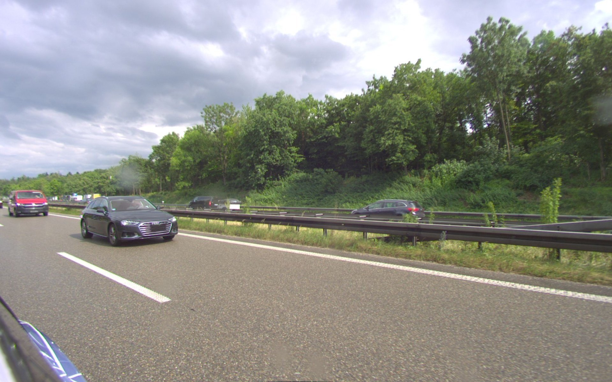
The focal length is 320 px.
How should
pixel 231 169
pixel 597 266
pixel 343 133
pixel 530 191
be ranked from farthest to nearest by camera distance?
pixel 231 169
pixel 343 133
pixel 530 191
pixel 597 266

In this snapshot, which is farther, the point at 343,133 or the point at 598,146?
the point at 343,133

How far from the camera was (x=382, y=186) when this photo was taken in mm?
37309

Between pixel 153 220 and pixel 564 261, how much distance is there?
1084 cm

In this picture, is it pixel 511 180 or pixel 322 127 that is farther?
pixel 322 127

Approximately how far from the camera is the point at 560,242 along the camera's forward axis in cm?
577

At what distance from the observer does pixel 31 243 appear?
1029 centimetres

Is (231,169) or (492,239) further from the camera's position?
(231,169)

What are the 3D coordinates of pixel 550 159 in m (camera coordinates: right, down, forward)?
(21.59, -2.54, 27.60)

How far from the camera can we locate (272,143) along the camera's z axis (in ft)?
164

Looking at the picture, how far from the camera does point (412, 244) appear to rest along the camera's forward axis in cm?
772

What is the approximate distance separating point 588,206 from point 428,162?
53.9ft

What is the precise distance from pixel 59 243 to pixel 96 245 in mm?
1935

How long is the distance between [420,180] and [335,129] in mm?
17554

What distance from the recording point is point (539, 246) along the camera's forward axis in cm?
592

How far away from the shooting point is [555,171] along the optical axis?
2948 centimetres

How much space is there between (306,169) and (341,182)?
566 inches

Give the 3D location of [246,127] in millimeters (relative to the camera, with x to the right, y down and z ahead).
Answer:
(-8419, -9422, 49085)

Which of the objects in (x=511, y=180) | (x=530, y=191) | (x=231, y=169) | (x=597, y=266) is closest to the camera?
(x=597, y=266)

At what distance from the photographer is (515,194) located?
90.2 ft

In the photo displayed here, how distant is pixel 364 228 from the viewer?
27.1 ft

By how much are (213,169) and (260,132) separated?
20.3 m

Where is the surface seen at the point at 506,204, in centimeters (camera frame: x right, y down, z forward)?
(1739, 120, 2697)
